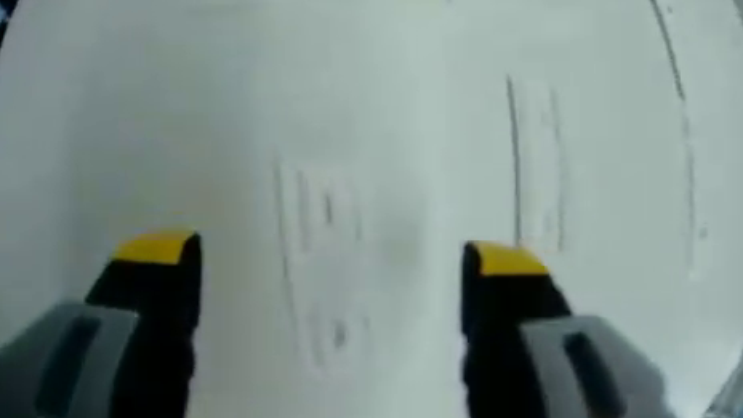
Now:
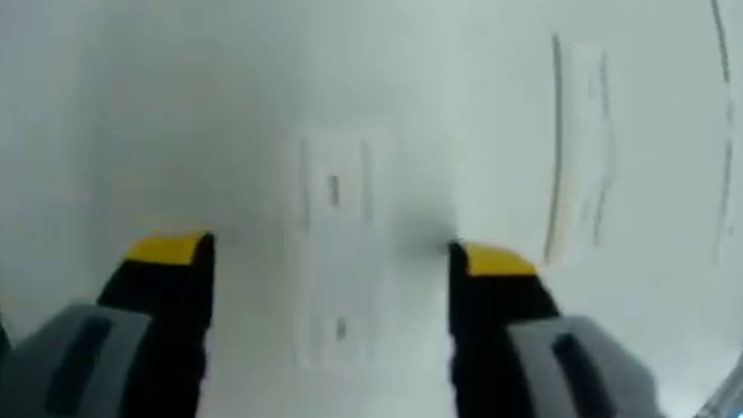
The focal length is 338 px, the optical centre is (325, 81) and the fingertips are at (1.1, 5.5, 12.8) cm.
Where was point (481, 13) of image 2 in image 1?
[443, 61]
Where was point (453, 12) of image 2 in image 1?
[420, 60]
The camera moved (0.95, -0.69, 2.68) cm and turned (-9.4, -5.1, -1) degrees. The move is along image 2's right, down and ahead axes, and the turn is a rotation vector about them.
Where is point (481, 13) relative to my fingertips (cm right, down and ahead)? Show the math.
In image 1: (443, 61)
Lens distortion: too large to triangulate
Estimated depth ≈ 13.3 cm
Right of the camera ≈ 6.7 cm
Down from the camera ≈ -2.9 cm
Offset = (right, down, depth) − fingertips = (6.7, -2.9, 13.3) − (1.1, 5.5, 12.8) = (5.6, -8.4, 0.5) cm
Would closing now pinch that exact spot? no
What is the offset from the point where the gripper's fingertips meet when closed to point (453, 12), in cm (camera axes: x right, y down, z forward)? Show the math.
In image 1: (420, 60)
Lens distortion: small
With the camera's turn undone = (420, 60) rotated by (9.4, 5.1, 1) degrees = (457, 4)
Parallax in y = 4 − 12 = -8 px, too small to triangulate
Estimated depth ≈ 13.4 cm
Right of the camera ≈ 5.4 cm
Down from the camera ≈ -3.0 cm
Offset = (right, down, depth) − fingertips = (5.4, -3.0, 13.4) − (1.1, 5.5, 12.8) = (4.3, -8.5, 0.6) cm
Would closing now pinch that exact spot? no
